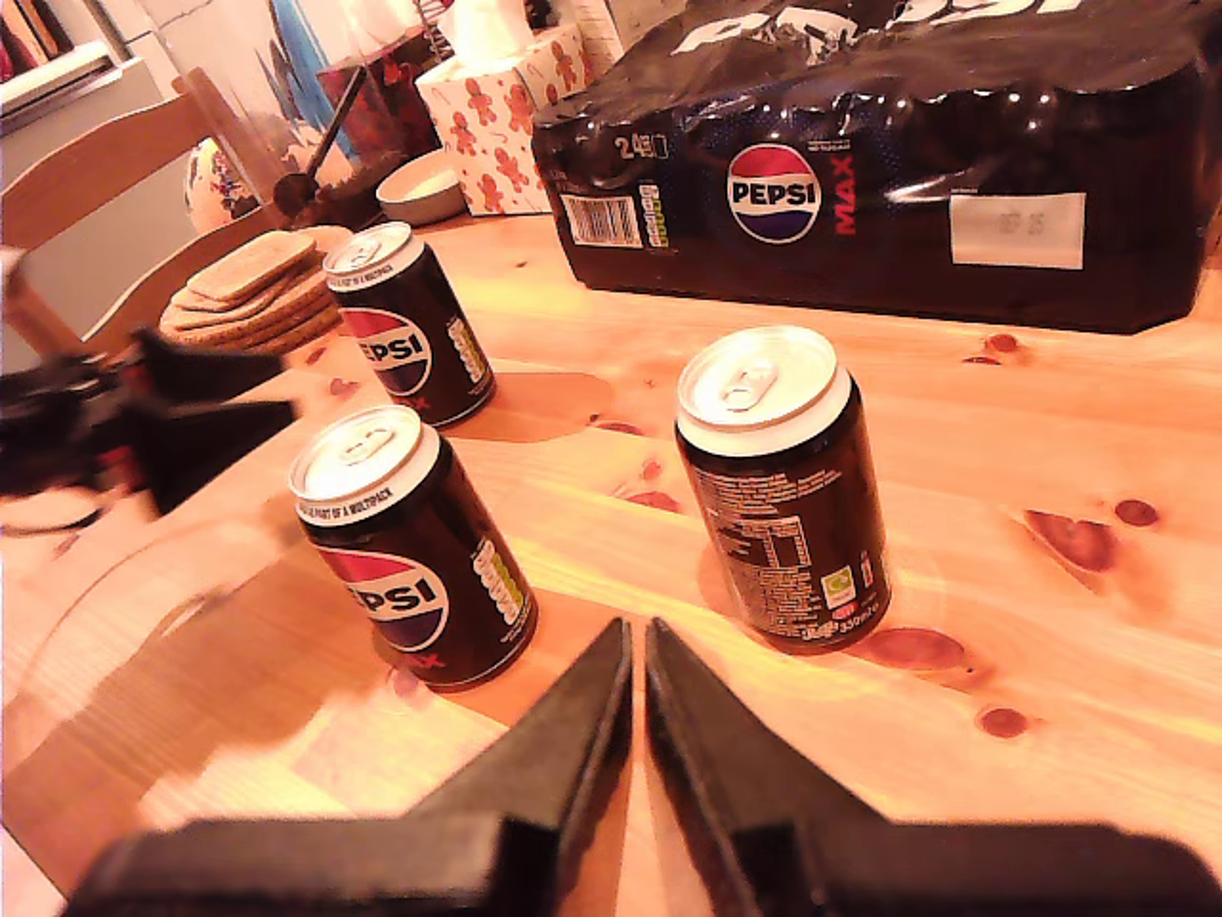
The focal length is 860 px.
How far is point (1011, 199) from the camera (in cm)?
40.2
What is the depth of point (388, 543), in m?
0.318
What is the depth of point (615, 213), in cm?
55.6
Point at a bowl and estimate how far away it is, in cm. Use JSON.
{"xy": [422, 191], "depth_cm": 84.2}
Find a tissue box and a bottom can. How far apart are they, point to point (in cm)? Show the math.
Tissue box: at (482, 106), depth ~ 69.9 cm
Bottom can: at (392, 514), depth ~ 31.3 cm
Difference across the image ~ 30.8 cm
Depth difference = 69.9 - 31.3 = 38.6 cm
Total distance = sqrt(difference across the image**2 + depth difference**2) = sqrt(30.8**2 + 38.6**2) = 49.4 cm
